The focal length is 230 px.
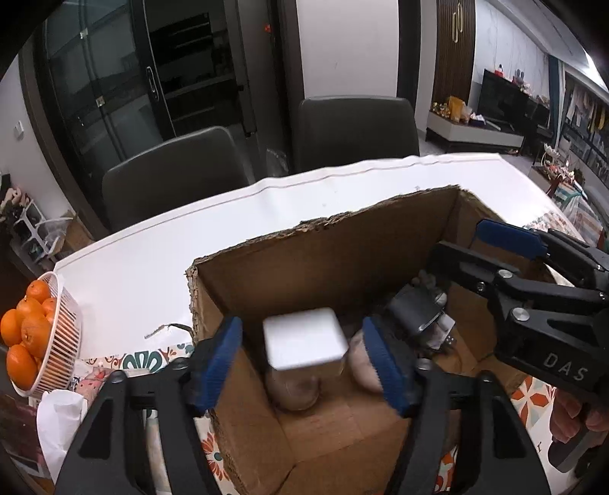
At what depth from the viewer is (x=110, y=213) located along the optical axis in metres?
0.424

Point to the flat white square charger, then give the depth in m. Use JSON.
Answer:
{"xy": [305, 345], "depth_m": 0.164}

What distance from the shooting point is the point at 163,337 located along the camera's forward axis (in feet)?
0.840

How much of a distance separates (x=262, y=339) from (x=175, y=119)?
3137 mm

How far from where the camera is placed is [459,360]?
0.201m

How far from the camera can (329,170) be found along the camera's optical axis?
0.458 metres

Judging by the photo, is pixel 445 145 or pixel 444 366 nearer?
pixel 444 366

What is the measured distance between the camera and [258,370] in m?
0.202

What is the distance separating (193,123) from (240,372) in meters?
3.174

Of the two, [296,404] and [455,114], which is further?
[455,114]

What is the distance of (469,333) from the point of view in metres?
0.205

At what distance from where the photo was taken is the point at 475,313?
0.192m

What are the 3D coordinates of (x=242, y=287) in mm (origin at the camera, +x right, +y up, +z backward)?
(-43, -21, -164)

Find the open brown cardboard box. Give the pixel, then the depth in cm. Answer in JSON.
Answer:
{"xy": [335, 243], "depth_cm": 16.5}

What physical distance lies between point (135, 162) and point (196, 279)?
0.485 meters

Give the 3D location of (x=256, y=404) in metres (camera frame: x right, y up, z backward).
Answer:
(-0.033, -0.105, -0.143)

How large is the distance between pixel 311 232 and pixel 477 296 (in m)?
0.183

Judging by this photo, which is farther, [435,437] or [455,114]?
[455,114]

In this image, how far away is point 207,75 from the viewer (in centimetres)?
208.2
